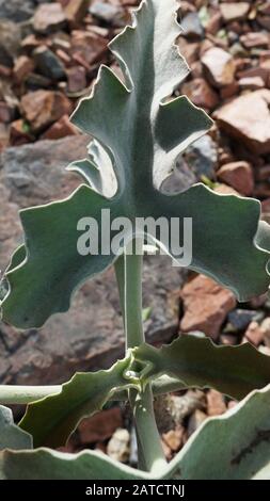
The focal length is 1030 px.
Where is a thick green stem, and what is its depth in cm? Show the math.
Location: (132, 341)
Edge pixels: (130, 243), (154, 473)
Apparent size = √((154 − 130)² + (473 − 243)²) = 231 px
True size ≈ 15.1 cm
Depth = focal length × true size ÷ apparent size = 1030 × 15.1 ÷ 231 = 67.3 cm
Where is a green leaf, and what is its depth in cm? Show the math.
Location: (72, 405)
Edge pixels: (31, 434), (129, 361)
Apparent size = √((129 − 31)² + (434 − 361)²) = 122 px
True size ≈ 7.9 cm
Depth = focal length × true size ÷ apparent size = 1030 × 7.9 ÷ 122 = 66.7 cm
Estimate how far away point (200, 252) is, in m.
0.66
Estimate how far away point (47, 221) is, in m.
0.64
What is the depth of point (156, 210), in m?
0.68
